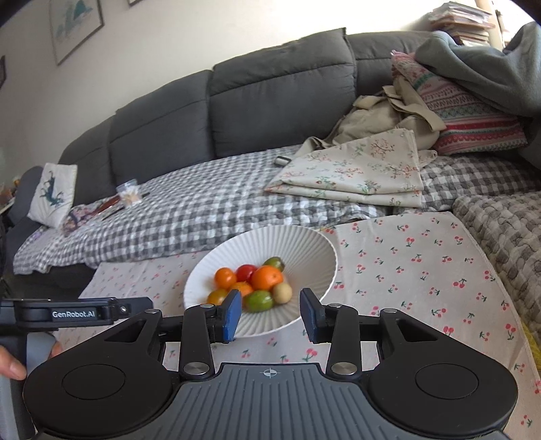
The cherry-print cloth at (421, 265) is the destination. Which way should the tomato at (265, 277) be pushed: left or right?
right
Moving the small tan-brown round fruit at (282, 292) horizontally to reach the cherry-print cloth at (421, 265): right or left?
right
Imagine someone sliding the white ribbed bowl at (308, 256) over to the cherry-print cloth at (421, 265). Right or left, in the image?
right
